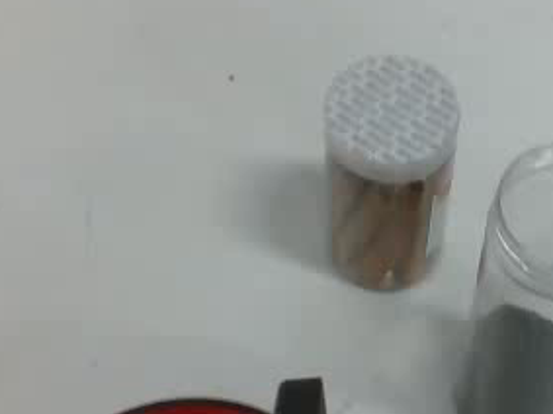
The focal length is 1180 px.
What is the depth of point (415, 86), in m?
0.555
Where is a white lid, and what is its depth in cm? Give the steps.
Pixel: (391, 110)
Opposite edges: (325, 120), (458, 120)
Apparent span = 458 - 325 = 133 px
Actual span ≈ 6.1 cm
Distance from the camera = focal length × actual span / apparent span = 1180 × 6.1 / 133 = 54.1 cm
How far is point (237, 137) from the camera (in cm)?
68.2
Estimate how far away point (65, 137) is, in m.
0.677
